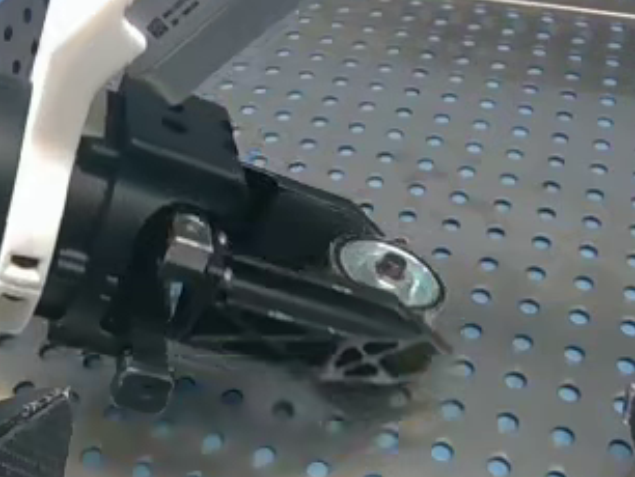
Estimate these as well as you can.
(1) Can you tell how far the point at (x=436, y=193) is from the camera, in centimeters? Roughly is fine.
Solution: 32 cm
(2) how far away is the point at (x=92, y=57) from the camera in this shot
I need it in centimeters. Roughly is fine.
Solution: 16 cm
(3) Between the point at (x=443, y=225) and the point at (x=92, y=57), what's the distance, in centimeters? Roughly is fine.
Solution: 18 cm
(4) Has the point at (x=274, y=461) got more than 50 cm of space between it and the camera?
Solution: nope
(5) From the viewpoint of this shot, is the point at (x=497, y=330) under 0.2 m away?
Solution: nope
